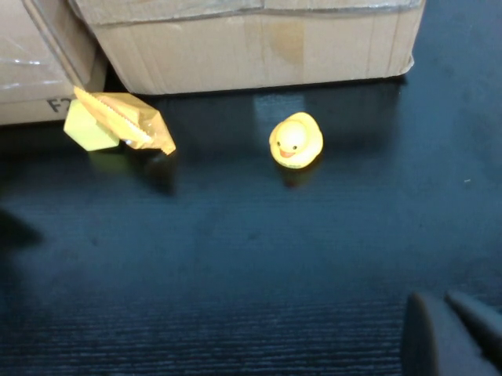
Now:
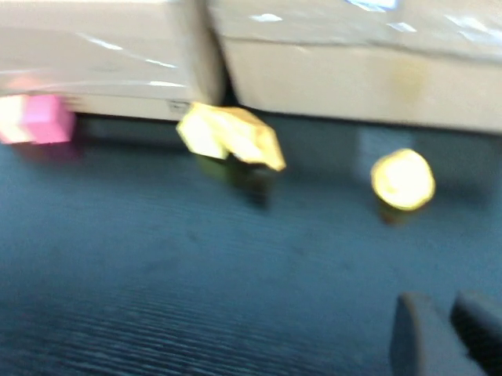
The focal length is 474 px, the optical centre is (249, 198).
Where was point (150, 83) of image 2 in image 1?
[22, 84]
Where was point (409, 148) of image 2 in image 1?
[302, 110]
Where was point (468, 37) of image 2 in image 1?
out of view
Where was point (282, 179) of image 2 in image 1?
[182, 162]
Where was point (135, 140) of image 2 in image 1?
[20, 149]
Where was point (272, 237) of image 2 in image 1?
[178, 224]
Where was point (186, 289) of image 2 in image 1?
[95, 294]
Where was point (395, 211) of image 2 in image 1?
[294, 172]
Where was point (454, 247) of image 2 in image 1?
[356, 199]
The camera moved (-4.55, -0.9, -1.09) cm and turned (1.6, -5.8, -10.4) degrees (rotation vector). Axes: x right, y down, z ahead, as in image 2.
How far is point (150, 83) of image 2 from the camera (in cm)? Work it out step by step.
Match in image 1: (22, 84)
Lens distortion: small
Without the rotation = (22, 84) rotated by (-1.6, 5.8, 10.4) degrees = (101, 69)
Disparity in x = 101 - 150 = -49 px
Pixels from centre = 101 - 249 = -148 px
Depth = (focal length * move right - pixels from centre * move ahead) / disparity = (474 * (-4.55) - (-148) * (-1.09)) / (-49) = (-2156.7 - 161.32) / (-49) = -2318.02 / (-49) = 47.3 cm
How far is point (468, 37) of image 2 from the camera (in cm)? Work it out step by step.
Match in image 1: out of view, so can't triangulate
Depth: about 37.7 cm
